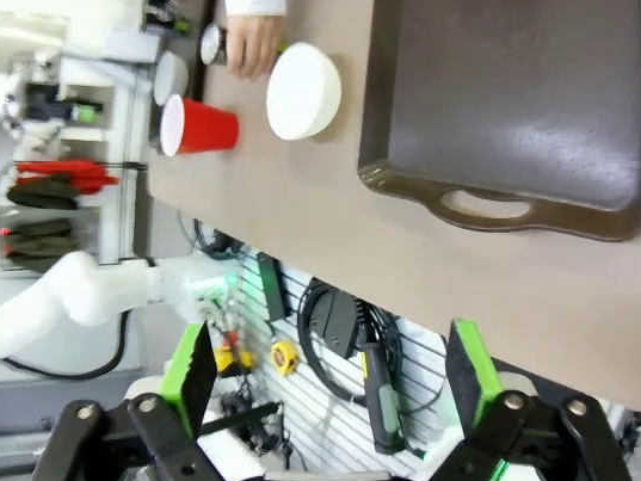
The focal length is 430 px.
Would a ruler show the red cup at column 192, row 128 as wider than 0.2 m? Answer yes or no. no
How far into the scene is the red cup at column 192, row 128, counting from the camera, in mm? Approximately 638 mm.
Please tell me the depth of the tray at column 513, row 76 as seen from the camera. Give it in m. The tray at column 513, row 76 sits about 0.324 m away.
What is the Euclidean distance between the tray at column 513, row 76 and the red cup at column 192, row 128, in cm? approx 47.5 cm
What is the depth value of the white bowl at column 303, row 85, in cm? Close to 47.7 cm.
